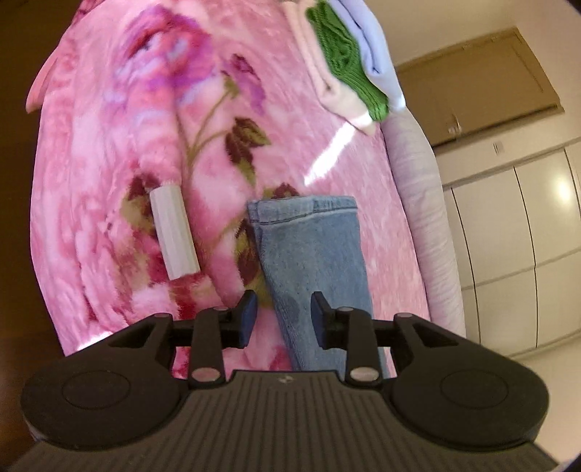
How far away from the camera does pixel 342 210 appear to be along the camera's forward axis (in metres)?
0.263

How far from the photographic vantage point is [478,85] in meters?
1.434

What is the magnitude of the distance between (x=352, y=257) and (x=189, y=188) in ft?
0.572

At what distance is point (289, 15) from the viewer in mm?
331

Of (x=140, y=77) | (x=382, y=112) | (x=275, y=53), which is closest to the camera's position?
(x=140, y=77)

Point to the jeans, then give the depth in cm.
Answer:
(312, 261), 20.7 cm

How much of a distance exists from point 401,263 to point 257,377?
59.4 cm

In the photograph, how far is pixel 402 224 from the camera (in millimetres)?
719

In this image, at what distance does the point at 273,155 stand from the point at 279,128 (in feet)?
0.122

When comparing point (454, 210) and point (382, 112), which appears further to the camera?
point (454, 210)

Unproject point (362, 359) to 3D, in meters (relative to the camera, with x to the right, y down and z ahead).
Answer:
(0.020, 0.034, 0.070)

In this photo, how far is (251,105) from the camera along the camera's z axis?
19.6 centimetres

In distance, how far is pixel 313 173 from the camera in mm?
268

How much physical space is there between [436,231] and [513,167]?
60.32 inches

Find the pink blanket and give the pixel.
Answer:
(91, 218)

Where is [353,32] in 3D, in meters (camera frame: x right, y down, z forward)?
(0.099, -0.319, 0.325)

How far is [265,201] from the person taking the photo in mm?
176

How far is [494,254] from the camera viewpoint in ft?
5.624

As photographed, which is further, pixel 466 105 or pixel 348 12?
pixel 466 105
